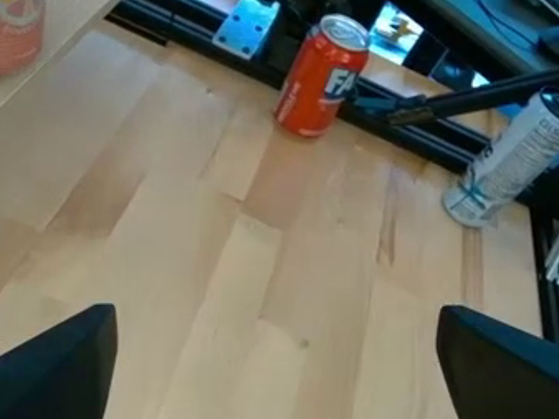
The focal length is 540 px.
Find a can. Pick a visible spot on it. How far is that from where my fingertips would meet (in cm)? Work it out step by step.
Where the fingertips would meet: pixel (276, 326), depth ~ 11.0 cm
Can: pixel (333, 52), depth ~ 50.9 cm
Forward = object depth - fingertip depth = 50.9 - 11.0 = 39.9 cm
Right of the fingertips ~ 9.2 cm
Down from the fingertips ~ -19.1 cm
Distance = sqrt(forward**2 + right**2 + down**2) = sqrt(39.9**2 + 9.2**2 + (-19.1)**2) = 45.2 cm
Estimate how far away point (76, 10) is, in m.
0.369
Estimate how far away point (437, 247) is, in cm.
56.0
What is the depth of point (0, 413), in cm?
6.4
